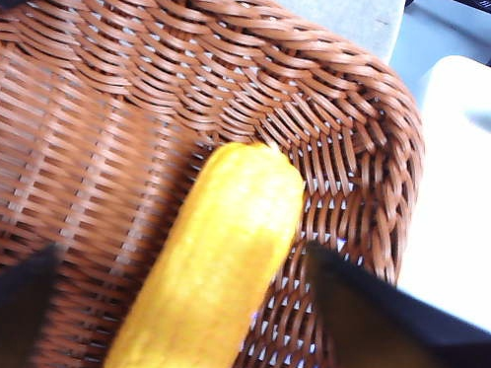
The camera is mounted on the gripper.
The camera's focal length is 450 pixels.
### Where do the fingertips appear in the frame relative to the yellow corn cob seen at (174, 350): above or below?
above

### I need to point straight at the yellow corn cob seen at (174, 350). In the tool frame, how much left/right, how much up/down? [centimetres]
0.3 centimetres to the left; 5.0 centimetres down

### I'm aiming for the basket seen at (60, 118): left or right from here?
left

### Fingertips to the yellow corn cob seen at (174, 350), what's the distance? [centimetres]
about 5.3 centimetres

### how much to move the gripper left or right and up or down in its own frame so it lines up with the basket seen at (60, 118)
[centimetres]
5.5 centimetres to the left; 2.1 centimetres up

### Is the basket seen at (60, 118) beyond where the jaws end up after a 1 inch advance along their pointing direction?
yes

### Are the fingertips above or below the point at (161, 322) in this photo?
above

